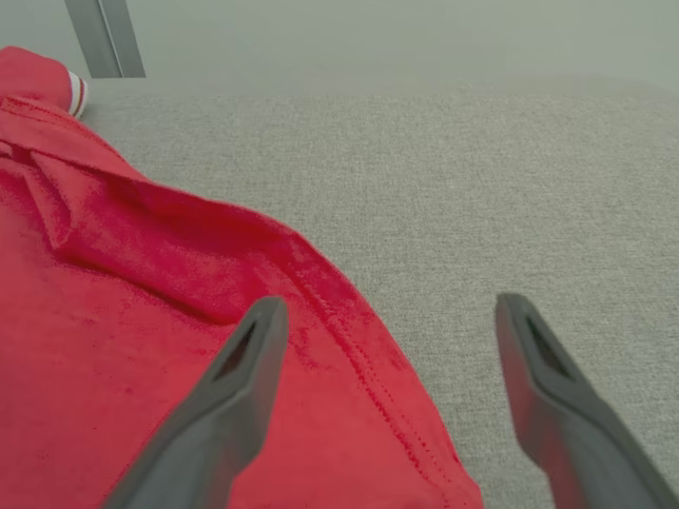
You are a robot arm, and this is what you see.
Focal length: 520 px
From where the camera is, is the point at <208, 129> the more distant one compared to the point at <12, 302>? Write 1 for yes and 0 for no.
1
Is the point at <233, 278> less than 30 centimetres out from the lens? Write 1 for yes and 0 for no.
1
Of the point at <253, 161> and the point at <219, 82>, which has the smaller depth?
Closer: the point at <253, 161>
